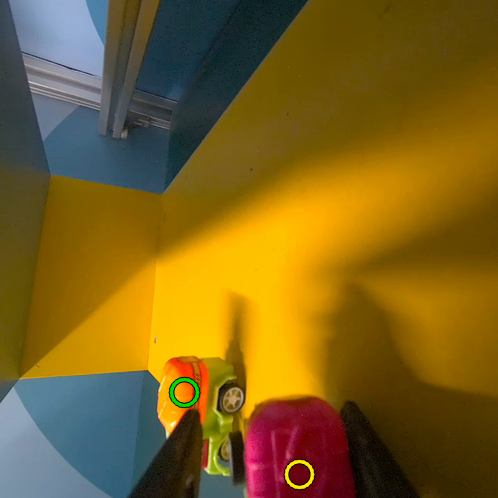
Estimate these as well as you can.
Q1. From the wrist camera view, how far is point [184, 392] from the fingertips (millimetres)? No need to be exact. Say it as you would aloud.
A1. Sixty-two millimetres.

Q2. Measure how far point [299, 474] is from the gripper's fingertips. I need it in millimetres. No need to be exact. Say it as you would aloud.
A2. Twenty-one millimetres.

